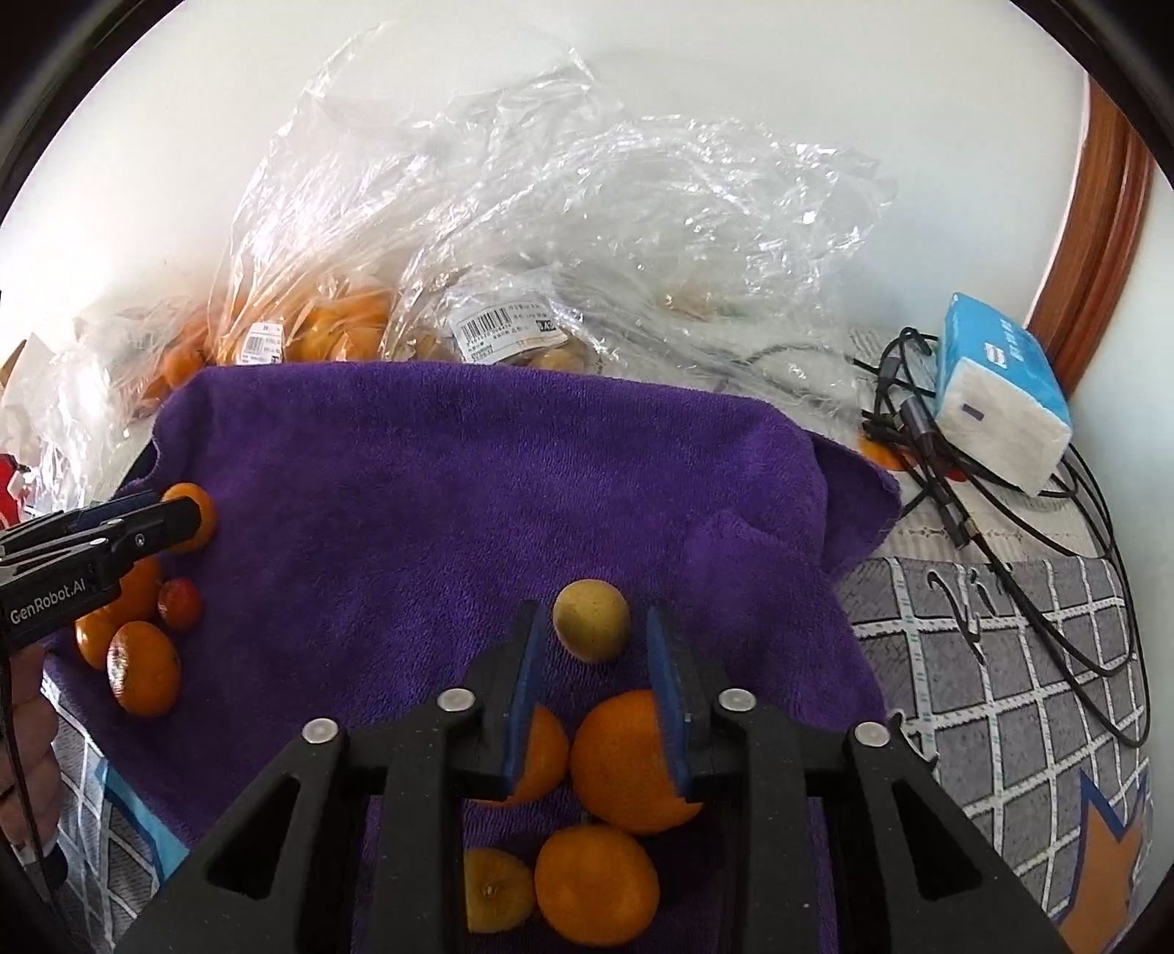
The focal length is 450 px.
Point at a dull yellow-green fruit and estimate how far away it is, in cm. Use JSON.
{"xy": [593, 621], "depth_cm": 12.9}
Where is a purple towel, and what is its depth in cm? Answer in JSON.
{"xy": [393, 508], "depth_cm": 17.3}
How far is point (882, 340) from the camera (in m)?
0.272
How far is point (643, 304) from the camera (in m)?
0.215
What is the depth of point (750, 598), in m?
0.123
